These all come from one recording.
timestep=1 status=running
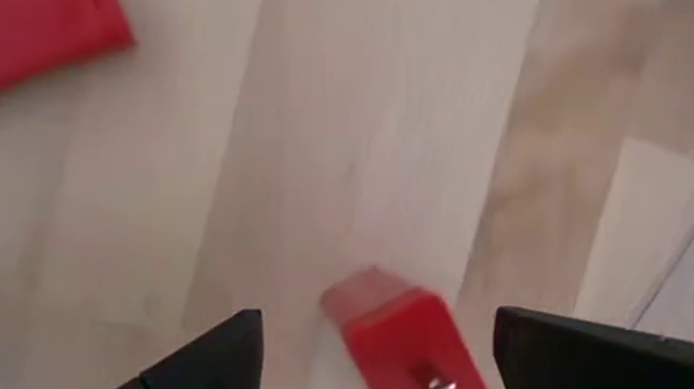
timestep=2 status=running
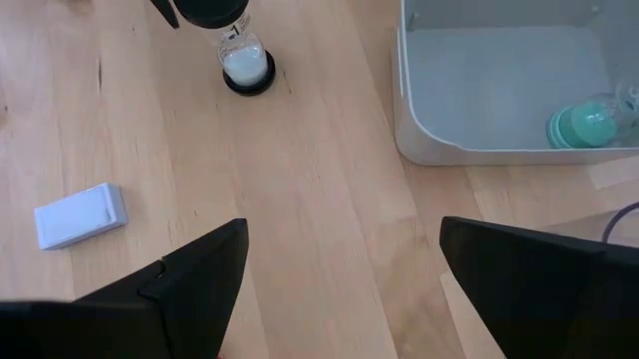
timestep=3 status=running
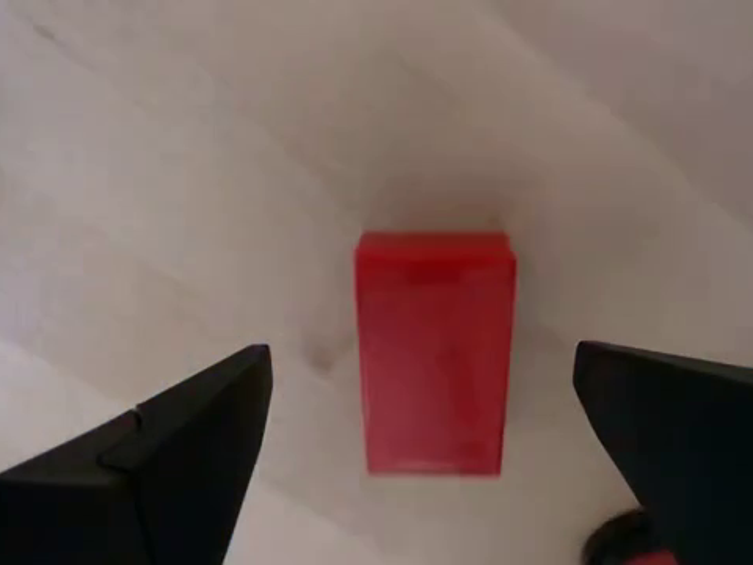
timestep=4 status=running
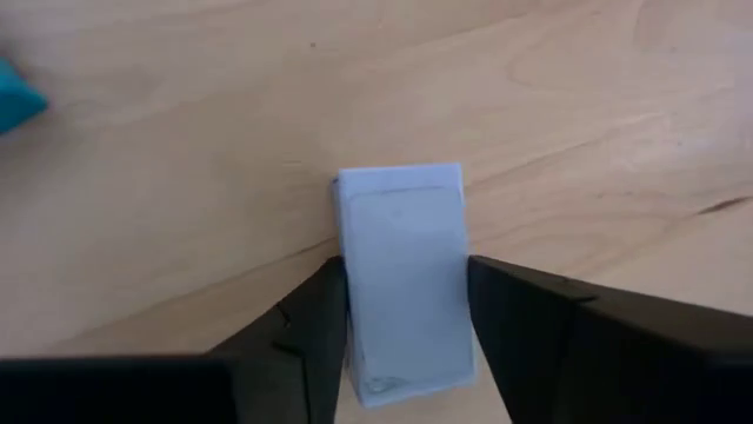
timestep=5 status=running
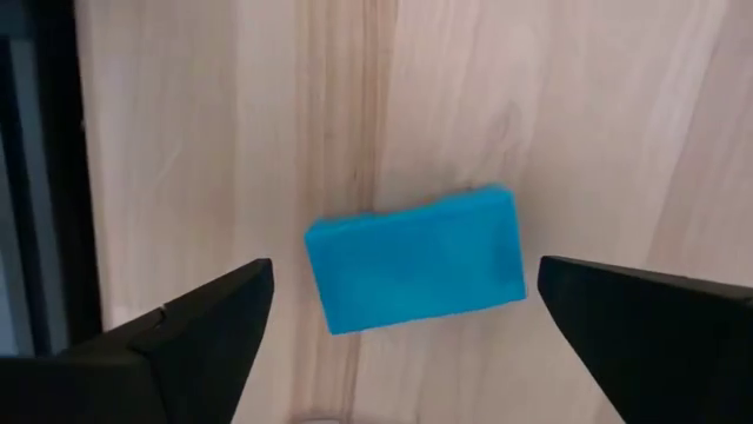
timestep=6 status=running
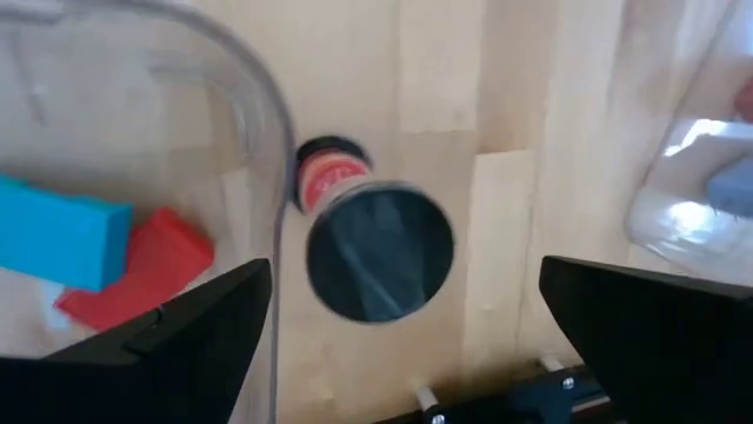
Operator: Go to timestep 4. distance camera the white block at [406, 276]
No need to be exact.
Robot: 99 mm
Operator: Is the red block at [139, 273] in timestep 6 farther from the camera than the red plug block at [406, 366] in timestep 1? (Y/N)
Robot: Y
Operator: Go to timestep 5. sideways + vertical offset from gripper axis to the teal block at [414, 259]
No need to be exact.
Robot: right: 1 mm, up: 4 mm
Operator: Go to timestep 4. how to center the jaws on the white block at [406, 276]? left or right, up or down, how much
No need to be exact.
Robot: left: 2 mm, up: 5 mm
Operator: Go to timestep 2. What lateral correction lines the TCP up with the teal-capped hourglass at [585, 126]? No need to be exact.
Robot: right: 185 mm
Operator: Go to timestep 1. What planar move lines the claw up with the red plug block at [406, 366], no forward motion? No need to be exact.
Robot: right: 7 mm, down: 19 mm
